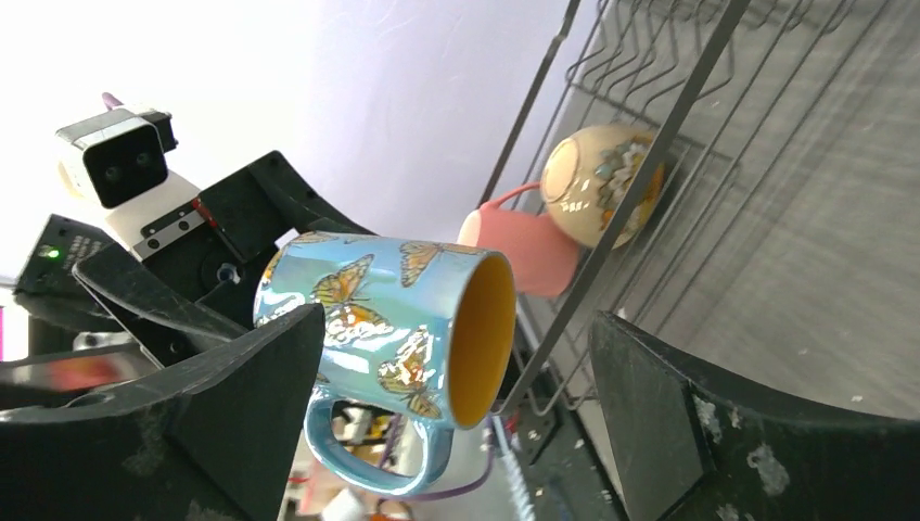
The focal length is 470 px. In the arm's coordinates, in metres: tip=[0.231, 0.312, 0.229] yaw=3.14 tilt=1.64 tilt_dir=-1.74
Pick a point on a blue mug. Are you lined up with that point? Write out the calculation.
Blue mug: pixel (417, 297)
Spot straight below the gripper: (909, 447)
Offset right in the picture ~ -0.034 m
Offset up in the picture ~ 0.039 m
Picture right, in the arm's axes = (cos(yaw), sin(yaw)) = (cos(3.14), sin(3.14)) = (-1.000, 0.002)
Picture up, in the arm's axes = (-sin(yaw), cos(yaw)) = (-0.002, -1.000)
Move = offset right * picture right + offset up * picture up = -0.034 * (-1.000, 0.002) + 0.039 * (-0.002, -1.000) = (0.034, -0.039) m
Goal = tip + move = (0.231, 0.312) + (0.034, -0.039) = (0.265, 0.273) m
Length of the move = sqrt(0.034**2 + (-0.039)**2) = 0.052 m
Lined up (within 0.02 m)? 0.052 >= 0.02, so no
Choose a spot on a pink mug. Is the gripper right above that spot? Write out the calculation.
Pink mug: pixel (541, 250)
Spot straight below the gripper: (909, 447)
Offset right in the picture ~ -0.130 m
Offset up in the picture ~ 0.250 m
Picture right, in the arm's axes = (cos(yaw), sin(yaw)) = (cos(3.14), sin(3.14)) = (-1.000, 0.002)
Picture up, in the arm's axes = (-sin(yaw), cos(yaw)) = (-0.002, -1.000)
Move = offset right * picture right + offset up * picture up = -0.130 * (-1.000, 0.002) + 0.250 * (-0.002, -1.000) = (0.130, -0.250) m
Goal = tip + move = (0.231, 0.312) + (0.130, -0.250) = (0.361, 0.062) m
Length of the move = sqrt(0.130**2 + (-0.250)**2) = 0.282 m
Lined up (within 0.02 m)? 0.282 >= 0.02, so no
